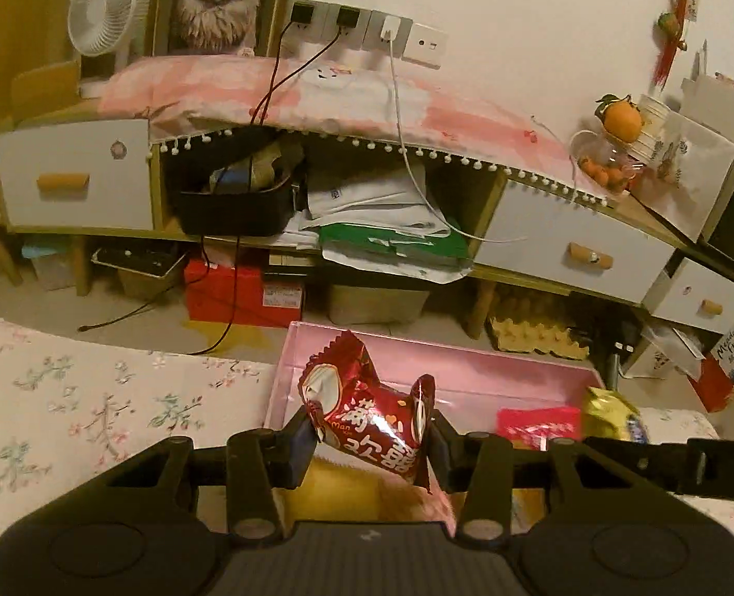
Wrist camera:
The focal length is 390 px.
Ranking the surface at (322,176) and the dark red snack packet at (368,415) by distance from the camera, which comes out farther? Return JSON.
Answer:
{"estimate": "surface at (322,176)"}
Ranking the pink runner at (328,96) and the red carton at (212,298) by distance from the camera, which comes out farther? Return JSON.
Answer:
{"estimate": "red carton"}
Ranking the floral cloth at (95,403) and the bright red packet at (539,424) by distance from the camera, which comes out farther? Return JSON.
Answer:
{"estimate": "bright red packet"}
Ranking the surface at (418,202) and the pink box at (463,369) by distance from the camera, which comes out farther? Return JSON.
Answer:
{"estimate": "surface at (418,202)"}
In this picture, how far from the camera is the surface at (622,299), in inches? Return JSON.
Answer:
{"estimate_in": 28.7}
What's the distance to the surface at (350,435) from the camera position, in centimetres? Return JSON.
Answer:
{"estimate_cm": 12.1}
